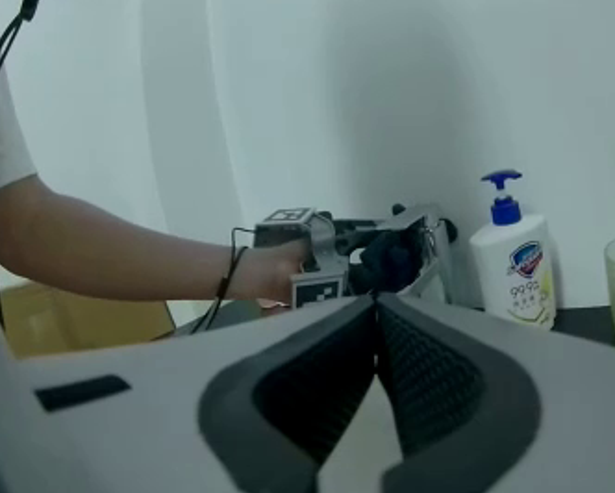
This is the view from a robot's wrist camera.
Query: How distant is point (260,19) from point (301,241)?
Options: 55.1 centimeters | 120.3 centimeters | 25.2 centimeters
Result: 55.1 centimeters
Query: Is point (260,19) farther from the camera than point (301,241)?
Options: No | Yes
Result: Yes
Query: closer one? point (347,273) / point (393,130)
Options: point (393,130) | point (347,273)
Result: point (347,273)
